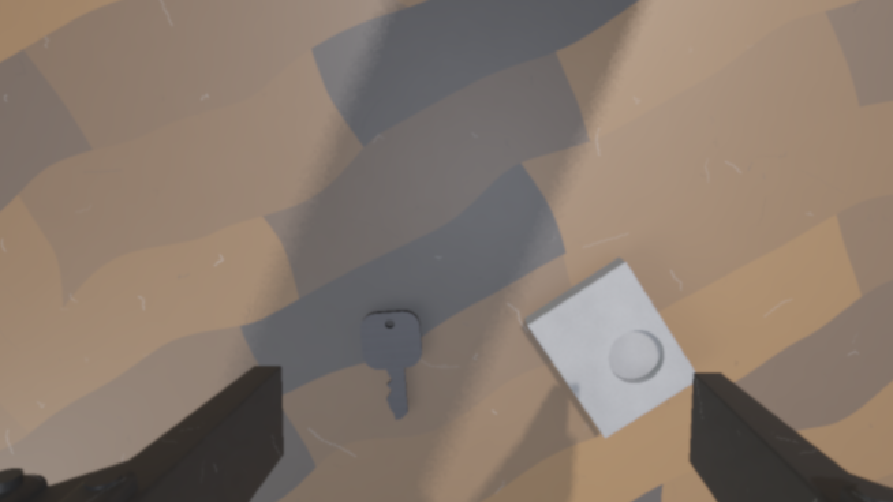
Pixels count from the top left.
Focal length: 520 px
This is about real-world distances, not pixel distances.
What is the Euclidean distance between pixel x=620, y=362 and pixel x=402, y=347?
Approx. 9.2 centimeters.
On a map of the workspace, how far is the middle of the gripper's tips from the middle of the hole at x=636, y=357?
Approx. 7.0 centimeters.
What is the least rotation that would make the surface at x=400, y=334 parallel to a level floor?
Approx. 1°.
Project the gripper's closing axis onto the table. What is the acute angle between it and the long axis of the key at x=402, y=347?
Approx. 86°.
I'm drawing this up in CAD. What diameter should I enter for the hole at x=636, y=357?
Approx. 2.3 centimeters.
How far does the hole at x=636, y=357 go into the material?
Approx. 0.5 centimeters.
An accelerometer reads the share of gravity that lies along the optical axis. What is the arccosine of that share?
Approx. 13°.
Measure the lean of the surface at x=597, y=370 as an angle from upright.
Approx. 90°.
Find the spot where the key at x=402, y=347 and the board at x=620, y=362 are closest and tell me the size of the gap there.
Approx. 4.4 centimeters.
